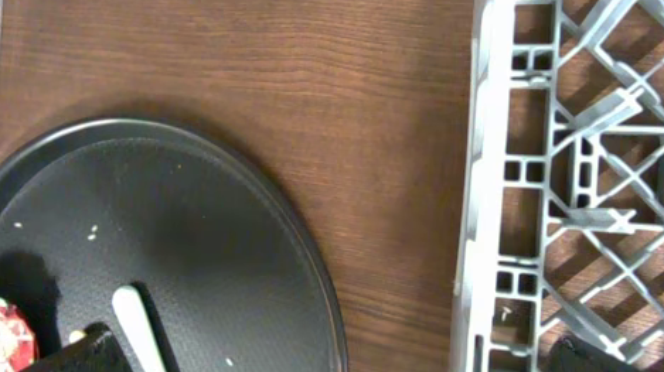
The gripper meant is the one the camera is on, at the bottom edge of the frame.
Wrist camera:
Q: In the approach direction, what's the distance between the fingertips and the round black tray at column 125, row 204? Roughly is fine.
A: 10 inches
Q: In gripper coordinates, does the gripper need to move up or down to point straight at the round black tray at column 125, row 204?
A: Down
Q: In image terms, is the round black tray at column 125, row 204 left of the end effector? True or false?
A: True
